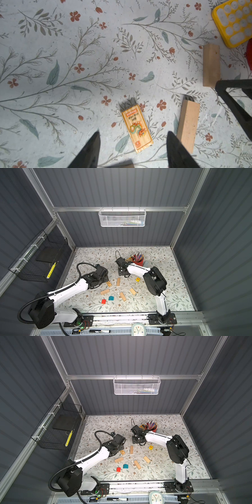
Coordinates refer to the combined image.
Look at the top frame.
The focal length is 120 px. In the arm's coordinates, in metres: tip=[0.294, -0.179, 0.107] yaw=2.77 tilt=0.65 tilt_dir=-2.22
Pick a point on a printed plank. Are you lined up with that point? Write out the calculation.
Printed plank: pixel (136, 128)
Where the gripper would land if lowered straight down: (119, 115)
Offset right in the image ≈ 0.025 m
Offset up in the image ≈ -0.016 m
Image right, in the arm's axes = (cos(yaw), sin(yaw)) = (cos(2.77), sin(2.77)) = (-0.932, 0.363)
Image up, in the arm's axes = (-sin(yaw), cos(yaw)) = (-0.363, -0.932)
Move = offset right × image right + offset up × image up = 0.025 × (-0.932, 0.363) + (-0.016) × (-0.363, -0.932) = (-0.017, 0.024) m
Goal = tip + move = (0.294, -0.179) + (-0.017, 0.024) = (0.277, -0.155) m
Distance to move = √((-0.017)² + 0.024²) = 0.029 m
Lined up (within 0.02 m)? 0.029 ≥ 0.02, so no
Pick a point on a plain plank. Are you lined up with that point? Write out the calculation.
Plain plank: pixel (187, 126)
Where the gripper would land if lowered straight down: (119, 115)
Offset right in the image ≈ 0.108 m
Offset up in the image ≈ -0.017 m
Image right, in the arm's axes = (cos(yaw), sin(yaw)) = (cos(2.77), sin(2.77)) = (-0.932, 0.363)
Image up, in the arm's axes = (-sin(yaw), cos(yaw)) = (-0.363, -0.932)
Move = offset right × image right + offset up × image up = 0.108 × (-0.932, 0.363) + (-0.017) × (-0.363, -0.932) = (-0.094, 0.055) m
Goal = tip + move = (0.294, -0.179) + (-0.094, 0.055) = (0.200, -0.124) m
Distance to move = √((-0.094)² + 0.055²) = 0.109 m
Lined up (within 0.02 m)? 0.109 ≥ 0.02, so no
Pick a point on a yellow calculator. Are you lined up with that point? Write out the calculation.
Yellow calculator: pixel (243, 17)
Where the gripper would land if lowered straight down: (119, 115)
Offset right in the image ≈ 0.253 m
Offset up in the image ≈ 0.177 m
Image right, in the arm's axes = (cos(yaw), sin(yaw)) = (cos(2.77), sin(2.77)) = (-0.932, 0.363)
Image up, in the arm's axes = (-sin(yaw), cos(yaw)) = (-0.363, -0.932)
Move = offset right × image right + offset up × image up = 0.253 × (-0.932, 0.363) + 0.177 × (-0.363, -0.932) = (-0.300, -0.073) m
Goal = tip + move = (0.294, -0.179) + (-0.300, -0.073) = (-0.006, -0.252) m
Distance to move = √((-0.300)² + (-0.073)²) = 0.309 m
Lined up (within 0.02 m)? 0.309 ≥ 0.02, so no
